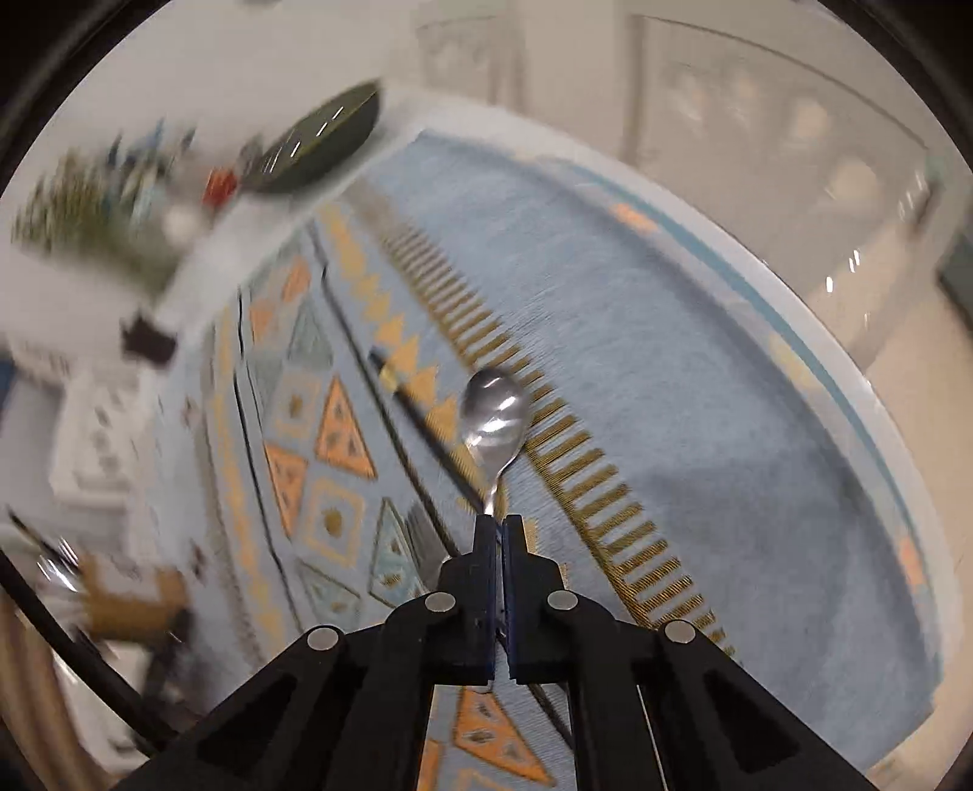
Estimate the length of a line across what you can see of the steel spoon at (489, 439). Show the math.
Real size ≈ 3.4 cm
Endpoints: (460, 432), (521, 448)
Size in pixels = √((521 - 460)² + (448 - 432)²) = 63 px
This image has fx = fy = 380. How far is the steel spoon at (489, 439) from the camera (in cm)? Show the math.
Distance = focal length · real size / size in pixels = 380 · 3.4 / 63 = 20.5 cm
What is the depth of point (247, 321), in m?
0.335
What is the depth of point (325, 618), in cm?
19.8
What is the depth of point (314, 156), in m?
0.326
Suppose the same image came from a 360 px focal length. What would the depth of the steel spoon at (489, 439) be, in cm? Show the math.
Distance = focal length · real size / size in pixels = 360 · 3.4 / 63 = 19.4 cm
